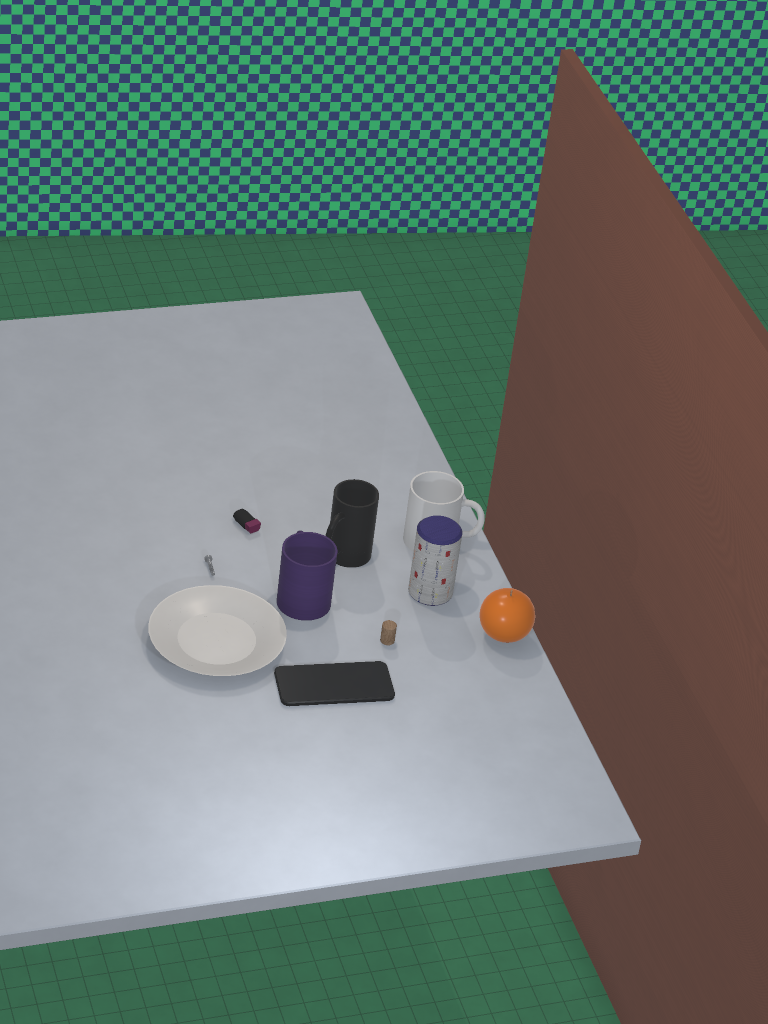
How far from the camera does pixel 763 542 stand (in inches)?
156.43

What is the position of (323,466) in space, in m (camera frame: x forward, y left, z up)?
(4.298, 0.093, 0.070)

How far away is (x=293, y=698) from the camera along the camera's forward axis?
386.3 cm

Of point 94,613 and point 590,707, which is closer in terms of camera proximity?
point 94,613

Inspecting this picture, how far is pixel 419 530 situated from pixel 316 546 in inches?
5.92

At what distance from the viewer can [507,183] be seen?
21.503ft

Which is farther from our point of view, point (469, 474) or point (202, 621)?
point (469, 474)

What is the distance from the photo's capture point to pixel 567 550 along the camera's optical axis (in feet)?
15.513

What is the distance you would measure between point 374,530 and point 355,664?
255 millimetres

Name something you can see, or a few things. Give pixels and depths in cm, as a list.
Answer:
- mug [438,502]: 418.5 cm
- cylinder [388,632]: 396.8 cm

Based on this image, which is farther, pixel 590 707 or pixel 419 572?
pixel 590 707

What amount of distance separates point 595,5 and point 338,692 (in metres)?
2.836

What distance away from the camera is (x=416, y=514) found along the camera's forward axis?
13.506ft

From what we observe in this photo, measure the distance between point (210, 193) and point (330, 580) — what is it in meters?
2.599

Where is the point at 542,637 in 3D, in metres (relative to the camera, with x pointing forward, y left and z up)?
(4.891, -0.277, -0.220)

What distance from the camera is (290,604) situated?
3.997 m

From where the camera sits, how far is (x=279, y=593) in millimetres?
4009

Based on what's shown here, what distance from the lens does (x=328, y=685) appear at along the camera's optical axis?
12.769 ft
